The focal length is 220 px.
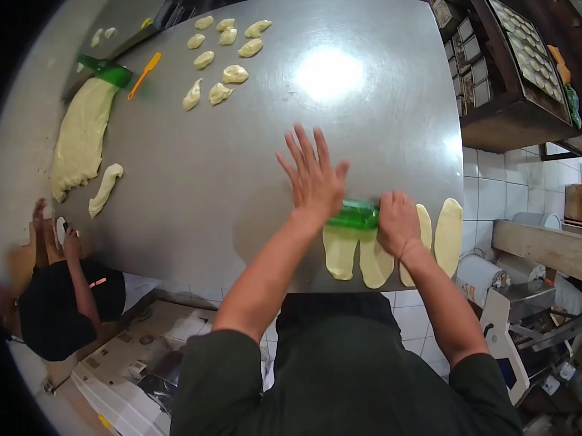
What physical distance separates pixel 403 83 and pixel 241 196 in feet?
1.595

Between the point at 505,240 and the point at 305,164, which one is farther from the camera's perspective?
the point at 505,240

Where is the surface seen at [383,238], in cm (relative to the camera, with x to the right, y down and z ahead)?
(17.4, 3.9, 39.7)

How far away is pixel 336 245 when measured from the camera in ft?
1.585

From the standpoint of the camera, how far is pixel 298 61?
46.2cm

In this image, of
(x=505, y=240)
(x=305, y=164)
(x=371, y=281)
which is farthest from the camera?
(x=505, y=240)

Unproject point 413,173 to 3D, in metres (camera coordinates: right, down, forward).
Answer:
(0.273, -0.104, 0.444)

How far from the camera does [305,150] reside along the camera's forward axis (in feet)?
1.277

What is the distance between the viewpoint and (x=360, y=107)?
449mm

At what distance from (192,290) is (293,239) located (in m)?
1.061

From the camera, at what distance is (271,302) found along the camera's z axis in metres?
0.337

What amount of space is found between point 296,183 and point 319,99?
0.225 m

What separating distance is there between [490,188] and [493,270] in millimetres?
621

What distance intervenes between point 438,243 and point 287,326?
16.90 inches

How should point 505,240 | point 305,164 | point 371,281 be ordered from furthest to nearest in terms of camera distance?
point 505,240, point 371,281, point 305,164

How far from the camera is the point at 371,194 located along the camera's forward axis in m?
0.470

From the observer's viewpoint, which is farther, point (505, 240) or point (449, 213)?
point (505, 240)

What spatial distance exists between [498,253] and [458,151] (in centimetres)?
136.3

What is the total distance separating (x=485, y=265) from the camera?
92.1 centimetres

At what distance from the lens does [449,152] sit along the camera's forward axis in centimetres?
41.7

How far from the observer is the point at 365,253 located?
47.8 centimetres

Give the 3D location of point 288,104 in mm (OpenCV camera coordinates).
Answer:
(-13, -264, 477)
